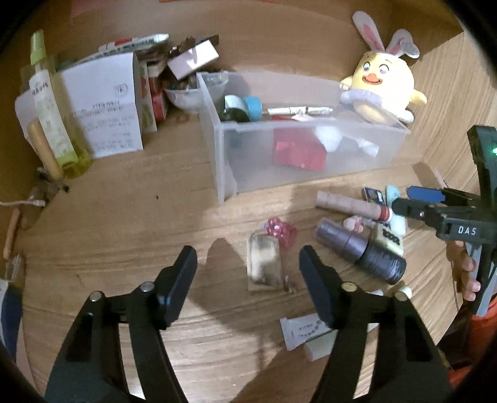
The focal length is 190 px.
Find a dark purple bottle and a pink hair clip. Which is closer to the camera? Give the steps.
Dark purple bottle: at (360, 251), depth ≈ 12.7 cm
Pink hair clip: at (279, 231), depth ≈ 15.6 cm
Comparison: 12.7 < 15.6
Closer to the camera: dark purple bottle
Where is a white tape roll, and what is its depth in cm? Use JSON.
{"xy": [327, 138], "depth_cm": 15.3}
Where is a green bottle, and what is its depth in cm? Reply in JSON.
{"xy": [233, 108], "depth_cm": 20.3}
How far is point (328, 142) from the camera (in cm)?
15.8
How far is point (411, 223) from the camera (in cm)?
17.2
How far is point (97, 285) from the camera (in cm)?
11.0
